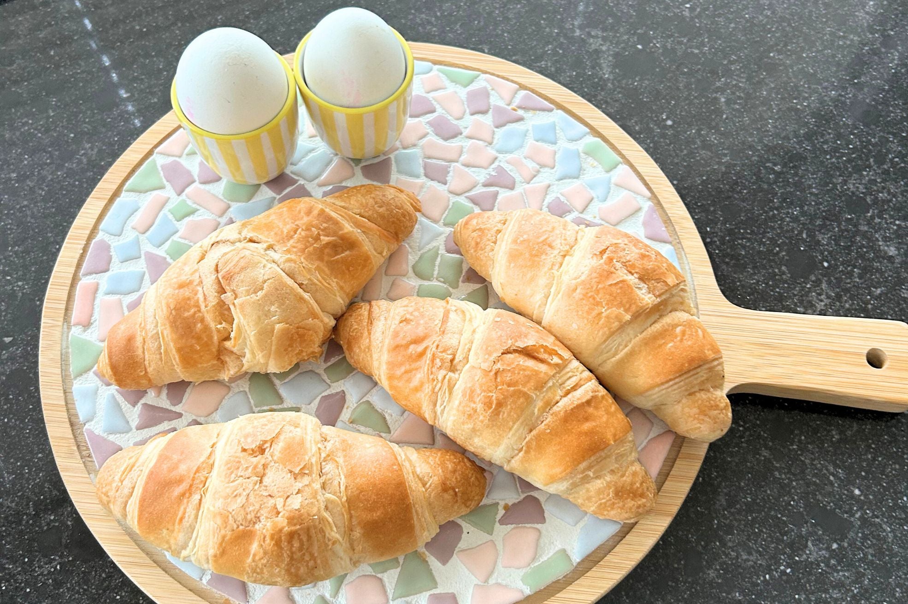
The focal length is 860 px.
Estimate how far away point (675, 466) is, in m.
0.36
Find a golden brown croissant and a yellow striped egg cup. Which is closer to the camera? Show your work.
Golden brown croissant: pixel (284, 497), depth ≈ 31.2 cm
Yellow striped egg cup: pixel (249, 145), depth ≈ 36.5 cm
Comparison: 31.2 < 36.5
Answer: golden brown croissant
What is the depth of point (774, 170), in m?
0.44
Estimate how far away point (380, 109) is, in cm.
36.8
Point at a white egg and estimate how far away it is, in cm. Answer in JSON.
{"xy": [230, 82], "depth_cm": 34.1}
